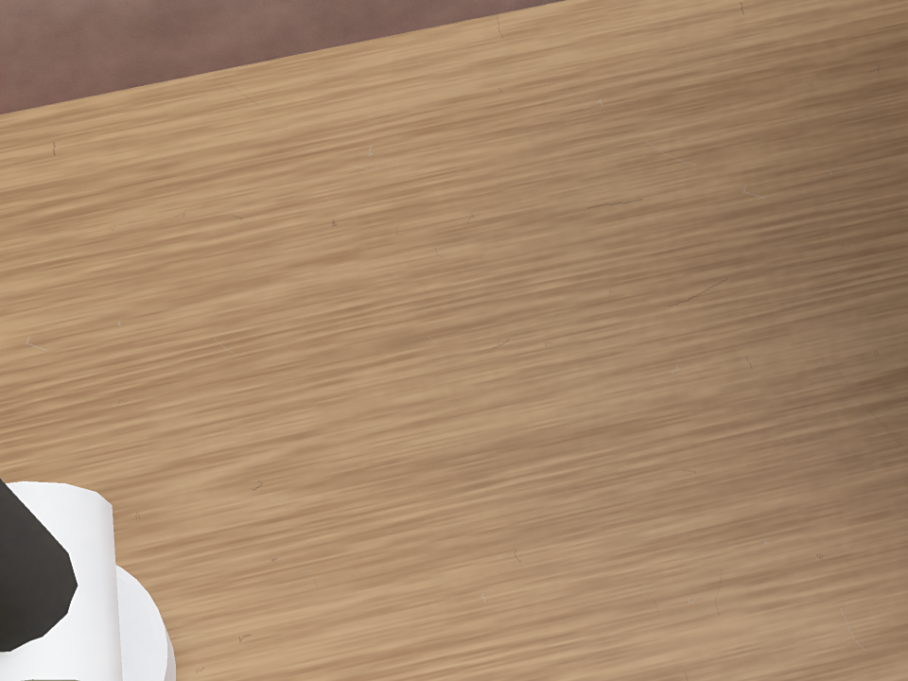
Input: I want to know how far point (10, 346) is from the camera. I need it in inches. Roughly is fine.
Output: 36 inches
Input: Say which is nearer to the lens: point (70, 532) or point (574, 514).
Output: point (70, 532)
Input: Is point (83, 652) less than 20 inches out from the lens? Reply YES or NO.
Output: NO
Input: Which of point (108, 520) and point (440, 51) is the camera farther from?
Output: point (440, 51)
Input: Guess how far point (149, 593) is from the lens. I need it in inches. Roughly is fine.
Output: 34 inches
